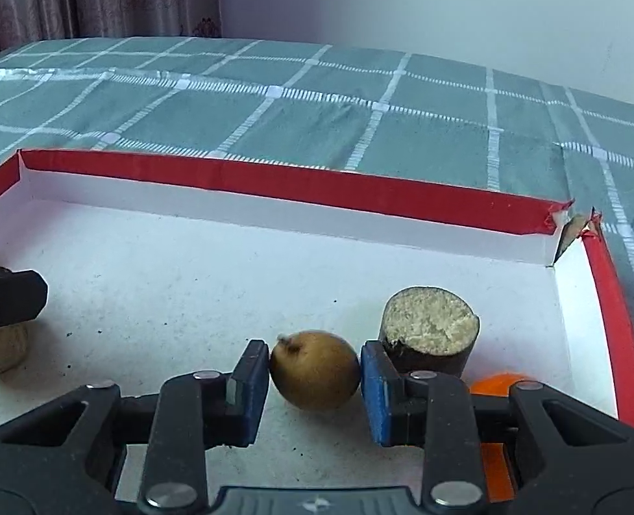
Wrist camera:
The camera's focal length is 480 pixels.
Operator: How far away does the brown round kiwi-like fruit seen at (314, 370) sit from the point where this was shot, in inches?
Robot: 5.1
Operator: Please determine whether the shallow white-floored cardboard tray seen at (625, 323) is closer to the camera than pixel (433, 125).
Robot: Yes
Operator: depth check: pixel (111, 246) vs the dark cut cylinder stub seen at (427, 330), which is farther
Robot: pixel (111, 246)
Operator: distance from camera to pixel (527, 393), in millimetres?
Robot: 86
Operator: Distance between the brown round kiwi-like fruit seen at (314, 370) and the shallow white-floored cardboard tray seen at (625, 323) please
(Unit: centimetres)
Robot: 11.9
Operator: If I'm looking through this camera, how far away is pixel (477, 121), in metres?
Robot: 0.357
